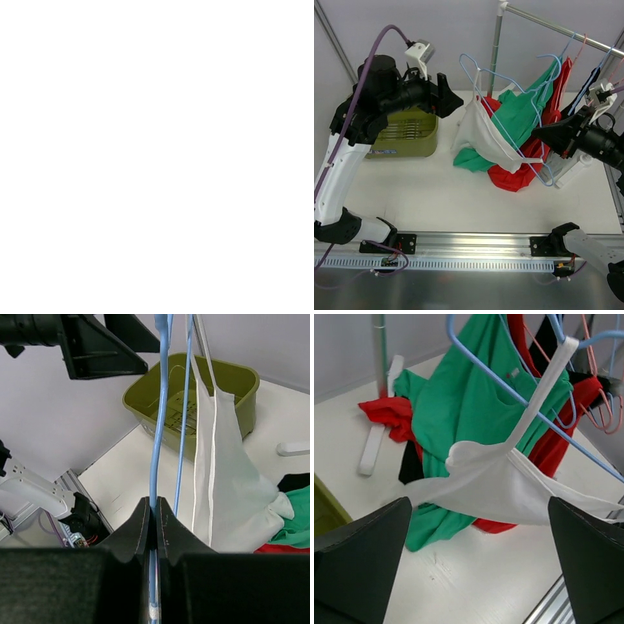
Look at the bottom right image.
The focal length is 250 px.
Question: From this vantage point, how far off is the spot at pixel (486, 344)?
A: 0.17 m
B: 0.53 m
C: 0.36 m
D: 0.25 m
Answer: B: 0.53 m

Question: So how far away from us is the spot at pixel (530, 394) in this picture?
A: 1.54 m
B: 0.48 m
C: 0.86 m
Answer: B: 0.48 m

Question: Compute the depth of the spot at pixel (511, 477) in camera coordinates.
A: 0.25 m
B: 0.49 m
Answer: A: 0.25 m

Question: What depth does the camera see the spot at pixel (543, 454) at?
A: 2.40 m
B: 5.13 m
C: 1.12 m
D: 0.53 m
Answer: D: 0.53 m

Question: i need the depth for the spot at pixel (544, 576)
A: 2.18 m
B: 4.16 m
C: 0.60 m
D: 1.14 m
Answer: C: 0.60 m

Question: If I'm looking through this camera, how far away is the spot at pixel (408, 401)?
A: 2.00 m
B: 1.14 m
C: 0.37 m
D: 0.65 m
Answer: D: 0.65 m

